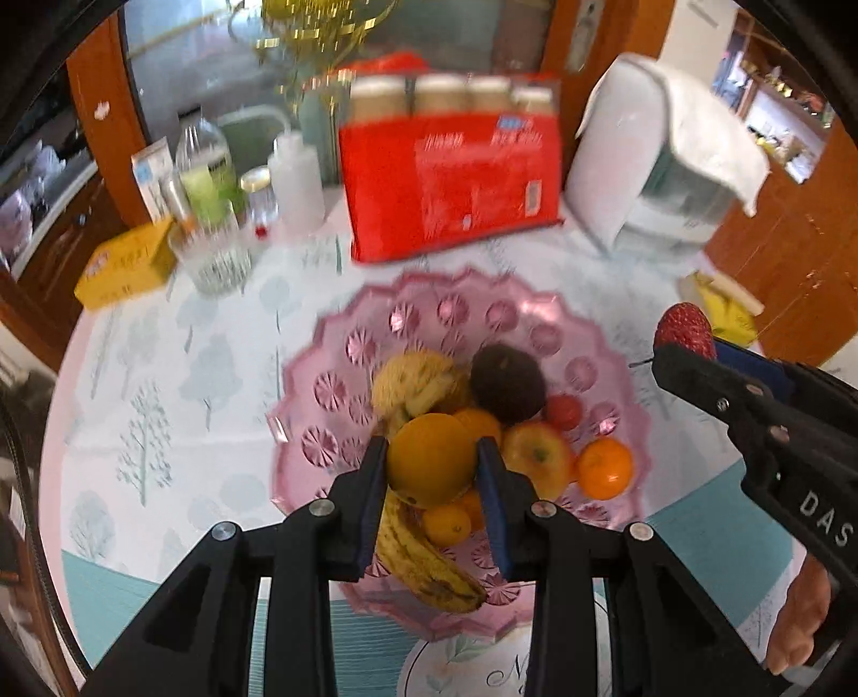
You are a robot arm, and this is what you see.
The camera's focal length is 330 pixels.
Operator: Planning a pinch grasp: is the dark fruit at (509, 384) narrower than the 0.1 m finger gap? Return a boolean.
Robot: True
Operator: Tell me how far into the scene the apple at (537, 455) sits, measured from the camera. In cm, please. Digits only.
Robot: 20.5
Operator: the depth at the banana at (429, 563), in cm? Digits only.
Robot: 15.8
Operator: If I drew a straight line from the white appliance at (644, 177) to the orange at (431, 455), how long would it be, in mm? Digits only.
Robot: 393
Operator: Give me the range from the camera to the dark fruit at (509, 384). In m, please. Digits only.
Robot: 0.215
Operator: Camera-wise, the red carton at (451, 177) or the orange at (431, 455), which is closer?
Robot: orange
